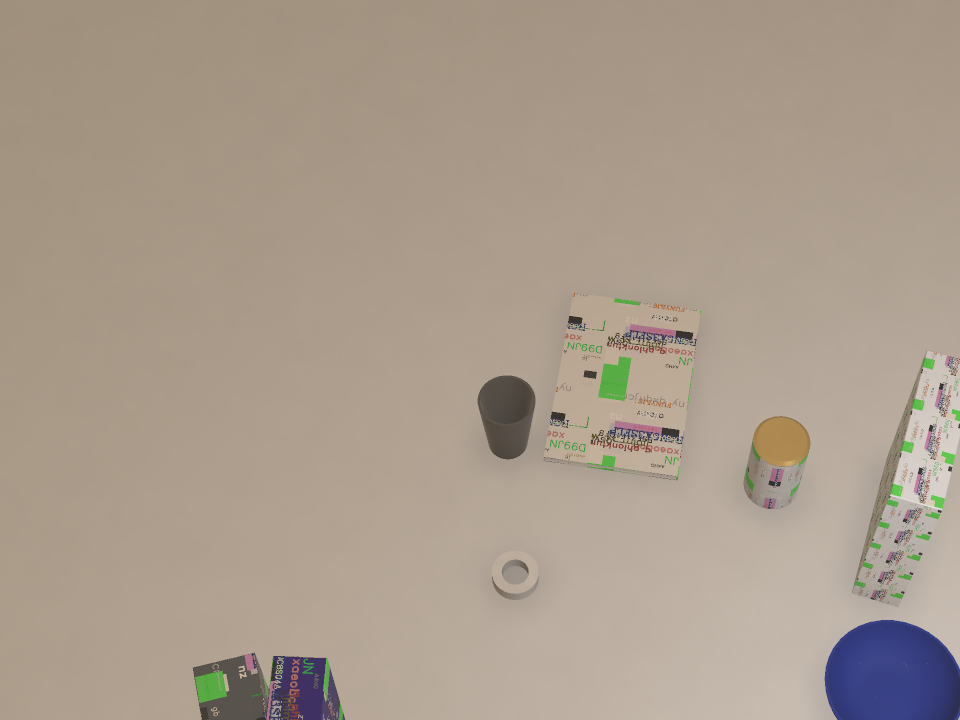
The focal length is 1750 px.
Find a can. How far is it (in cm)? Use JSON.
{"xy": [776, 462], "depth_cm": 201.9}
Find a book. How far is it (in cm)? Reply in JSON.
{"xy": [623, 386], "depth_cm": 220.2}
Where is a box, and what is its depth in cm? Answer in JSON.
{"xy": [912, 482], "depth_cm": 184.3}
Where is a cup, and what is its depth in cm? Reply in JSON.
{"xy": [507, 408], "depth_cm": 215.6}
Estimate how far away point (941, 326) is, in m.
2.244
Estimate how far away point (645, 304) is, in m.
2.262
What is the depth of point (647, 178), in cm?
237.7
